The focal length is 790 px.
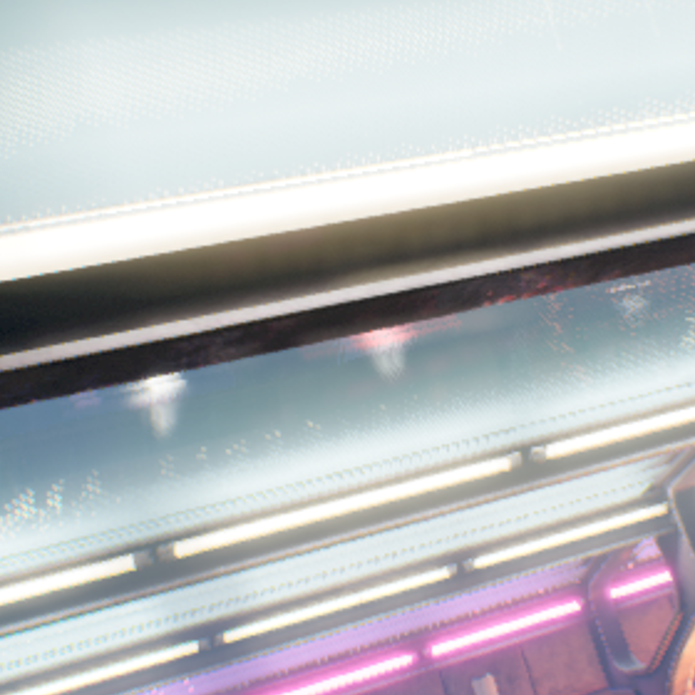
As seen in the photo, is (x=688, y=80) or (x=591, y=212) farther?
(x=688, y=80)

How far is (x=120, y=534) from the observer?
33.0m

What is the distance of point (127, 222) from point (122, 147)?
12.7 meters

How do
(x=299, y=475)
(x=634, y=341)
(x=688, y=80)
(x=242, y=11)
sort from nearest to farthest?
(x=242, y=11), (x=688, y=80), (x=299, y=475), (x=634, y=341)

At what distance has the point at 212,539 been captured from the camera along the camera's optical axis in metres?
4.80

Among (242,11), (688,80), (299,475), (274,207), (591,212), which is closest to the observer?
(274,207)

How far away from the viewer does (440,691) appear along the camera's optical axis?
36.6 ft

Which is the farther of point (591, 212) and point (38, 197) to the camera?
point (38, 197)

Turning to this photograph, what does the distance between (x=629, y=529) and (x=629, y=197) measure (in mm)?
6967

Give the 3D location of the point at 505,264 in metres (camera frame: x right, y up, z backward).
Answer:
(0.35, 0.18, -1.70)

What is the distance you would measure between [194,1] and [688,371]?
30.8m

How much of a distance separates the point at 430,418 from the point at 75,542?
14.9m

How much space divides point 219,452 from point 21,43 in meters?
23.0

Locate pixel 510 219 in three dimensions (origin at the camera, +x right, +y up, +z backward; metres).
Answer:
(0.39, 0.31, -1.83)

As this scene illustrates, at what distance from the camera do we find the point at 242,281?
174 cm

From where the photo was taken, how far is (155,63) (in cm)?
1297

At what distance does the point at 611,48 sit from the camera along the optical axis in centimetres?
1484

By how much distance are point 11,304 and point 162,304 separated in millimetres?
297

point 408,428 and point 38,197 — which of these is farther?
point 408,428

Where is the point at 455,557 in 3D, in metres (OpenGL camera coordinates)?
(1.10, -2.04, -7.91)

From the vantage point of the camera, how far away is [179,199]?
13.7 meters

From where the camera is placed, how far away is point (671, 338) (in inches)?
1430

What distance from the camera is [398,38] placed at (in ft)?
43.0
